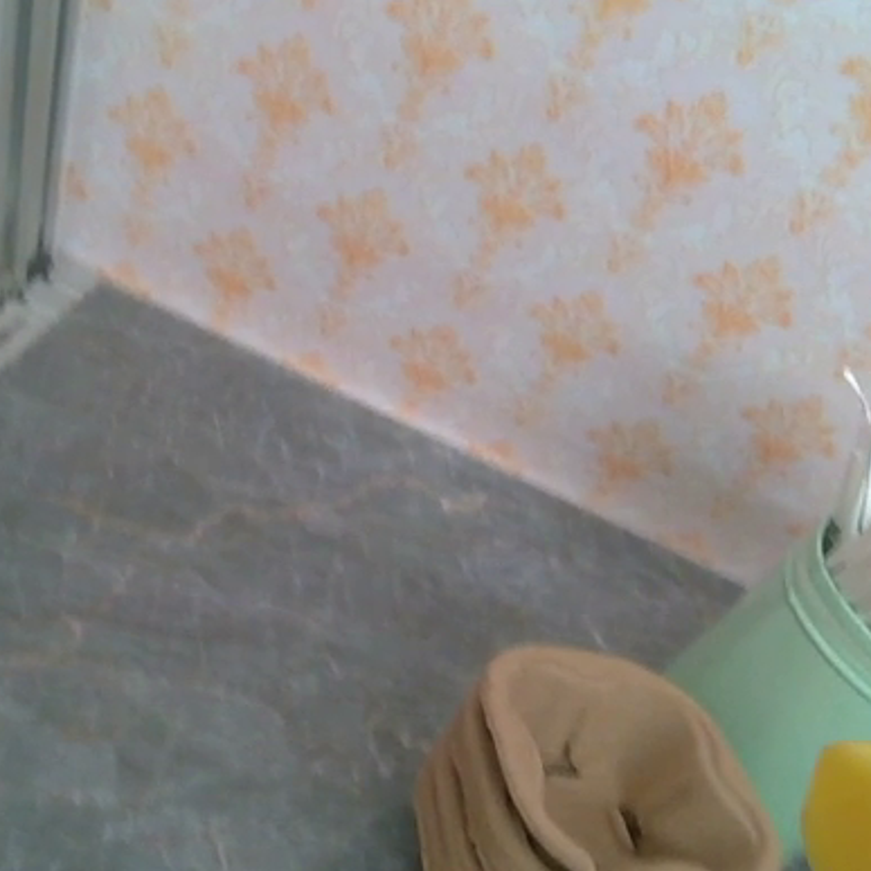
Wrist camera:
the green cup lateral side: Right.
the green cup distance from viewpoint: 35.9 cm.
